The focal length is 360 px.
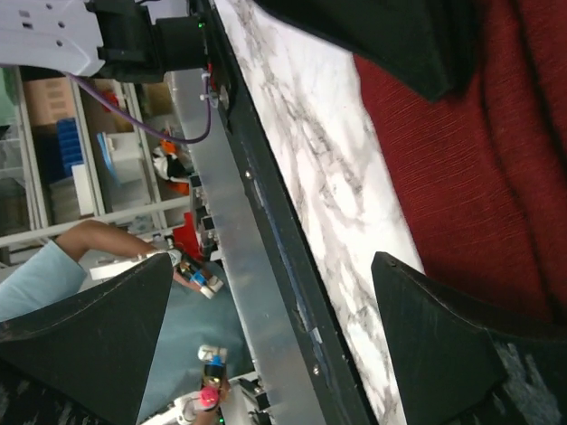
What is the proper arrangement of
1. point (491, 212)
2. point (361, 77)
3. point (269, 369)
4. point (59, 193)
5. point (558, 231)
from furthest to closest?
point (59, 193) > point (269, 369) > point (361, 77) > point (491, 212) > point (558, 231)

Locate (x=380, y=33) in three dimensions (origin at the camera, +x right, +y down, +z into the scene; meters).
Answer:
(0.032, -0.060, 0.117)

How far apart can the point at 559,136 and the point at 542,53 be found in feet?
0.078

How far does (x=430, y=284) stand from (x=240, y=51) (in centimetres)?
34.2

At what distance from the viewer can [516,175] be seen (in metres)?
0.110

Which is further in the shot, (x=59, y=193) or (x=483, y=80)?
(x=59, y=193)

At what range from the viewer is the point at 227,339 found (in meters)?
0.988

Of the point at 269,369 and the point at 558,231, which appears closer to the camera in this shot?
the point at 558,231

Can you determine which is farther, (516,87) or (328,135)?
(328,135)

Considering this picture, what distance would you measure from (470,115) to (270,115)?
234 mm

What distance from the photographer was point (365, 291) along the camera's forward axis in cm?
24.6

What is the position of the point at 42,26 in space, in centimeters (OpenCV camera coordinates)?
(-22.6, -17.5, 33.3)

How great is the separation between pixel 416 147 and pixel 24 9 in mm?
375

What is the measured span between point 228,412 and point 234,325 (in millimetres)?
226

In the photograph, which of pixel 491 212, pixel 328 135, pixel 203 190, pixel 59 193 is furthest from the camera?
pixel 59 193

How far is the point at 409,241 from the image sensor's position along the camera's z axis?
18.8 centimetres

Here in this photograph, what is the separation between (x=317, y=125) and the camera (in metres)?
0.252

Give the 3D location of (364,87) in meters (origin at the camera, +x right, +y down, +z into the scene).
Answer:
(0.038, -0.058, 0.165)

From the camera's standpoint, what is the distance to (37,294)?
812 mm

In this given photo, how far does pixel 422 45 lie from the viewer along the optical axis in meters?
0.110

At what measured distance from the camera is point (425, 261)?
0.156m

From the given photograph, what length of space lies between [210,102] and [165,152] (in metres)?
1.771

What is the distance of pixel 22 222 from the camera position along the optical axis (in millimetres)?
2011
